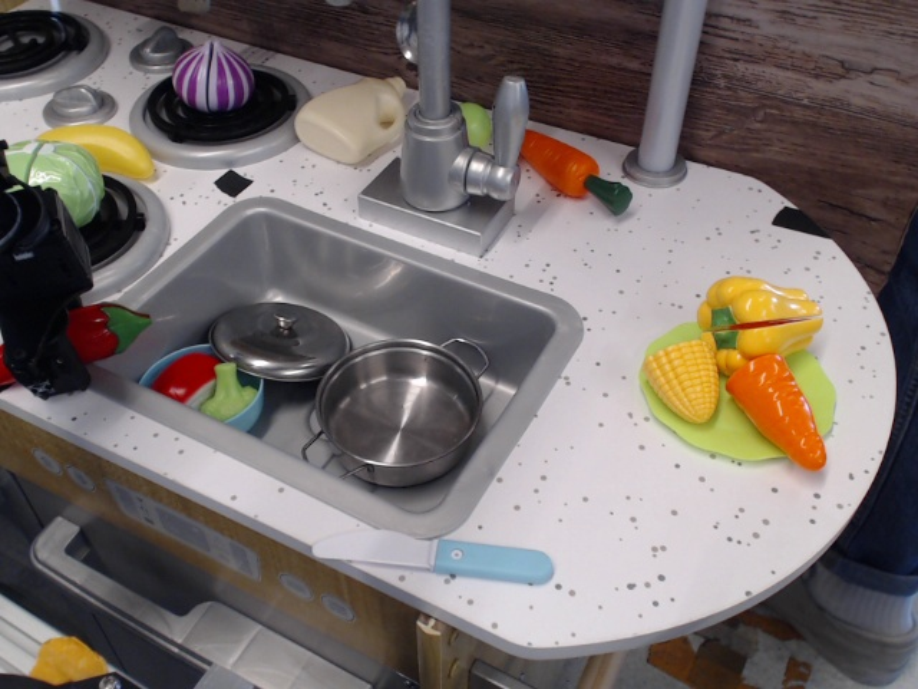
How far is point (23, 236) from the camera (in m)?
0.390
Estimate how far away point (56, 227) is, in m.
0.396
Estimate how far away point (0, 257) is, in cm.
39.6
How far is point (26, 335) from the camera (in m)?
0.411
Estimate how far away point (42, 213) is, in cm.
39.6
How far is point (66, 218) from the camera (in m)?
0.413
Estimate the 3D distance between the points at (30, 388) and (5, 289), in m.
0.049
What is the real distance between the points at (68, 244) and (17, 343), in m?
0.053
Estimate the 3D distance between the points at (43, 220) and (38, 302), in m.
0.048
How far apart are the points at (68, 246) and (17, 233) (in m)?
0.022
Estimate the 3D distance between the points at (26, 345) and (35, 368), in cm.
1.3
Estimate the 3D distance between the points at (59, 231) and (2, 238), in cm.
2.4
